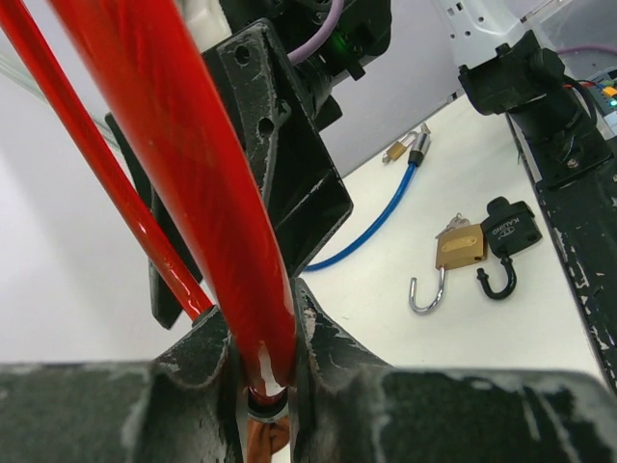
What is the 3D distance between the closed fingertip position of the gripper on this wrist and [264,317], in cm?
6.3

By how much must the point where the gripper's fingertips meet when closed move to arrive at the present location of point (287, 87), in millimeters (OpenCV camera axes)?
(4, -84, 38)

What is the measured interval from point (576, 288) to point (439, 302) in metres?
0.155

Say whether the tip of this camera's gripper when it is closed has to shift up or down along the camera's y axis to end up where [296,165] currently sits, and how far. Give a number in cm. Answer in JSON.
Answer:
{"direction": "up", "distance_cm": 5.1}

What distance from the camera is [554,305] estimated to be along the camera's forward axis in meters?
0.435

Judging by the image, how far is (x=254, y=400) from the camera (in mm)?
104

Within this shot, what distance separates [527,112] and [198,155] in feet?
1.790

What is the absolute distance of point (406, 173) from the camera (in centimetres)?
74.0

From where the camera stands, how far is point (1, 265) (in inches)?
28.50

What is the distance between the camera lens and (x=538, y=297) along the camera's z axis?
45.1 centimetres

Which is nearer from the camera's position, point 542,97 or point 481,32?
point 481,32

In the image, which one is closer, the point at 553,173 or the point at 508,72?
the point at 508,72

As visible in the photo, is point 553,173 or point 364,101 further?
point 364,101

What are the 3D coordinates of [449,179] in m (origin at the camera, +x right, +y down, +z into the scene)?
(0.216, -0.080, 0.663)

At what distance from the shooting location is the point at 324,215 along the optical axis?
0.208m

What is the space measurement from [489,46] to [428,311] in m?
0.316

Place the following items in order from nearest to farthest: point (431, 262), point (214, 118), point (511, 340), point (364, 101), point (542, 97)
point (214, 118) < point (511, 340) < point (542, 97) < point (431, 262) < point (364, 101)

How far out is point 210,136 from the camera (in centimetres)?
6.3

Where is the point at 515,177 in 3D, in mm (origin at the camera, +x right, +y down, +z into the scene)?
(269, -71, 566)

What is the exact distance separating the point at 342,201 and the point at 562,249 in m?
0.356

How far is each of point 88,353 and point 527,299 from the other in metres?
0.741

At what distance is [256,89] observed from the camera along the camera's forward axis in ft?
0.580

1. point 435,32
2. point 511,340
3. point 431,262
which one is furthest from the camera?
point 435,32

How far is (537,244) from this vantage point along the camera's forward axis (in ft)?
1.600

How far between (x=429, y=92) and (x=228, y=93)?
76.2 centimetres

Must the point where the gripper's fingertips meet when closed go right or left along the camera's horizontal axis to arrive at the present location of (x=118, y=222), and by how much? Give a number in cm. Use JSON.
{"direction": "left", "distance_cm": 43.0}

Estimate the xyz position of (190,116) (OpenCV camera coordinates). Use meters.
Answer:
(-0.018, -0.017, 0.060)
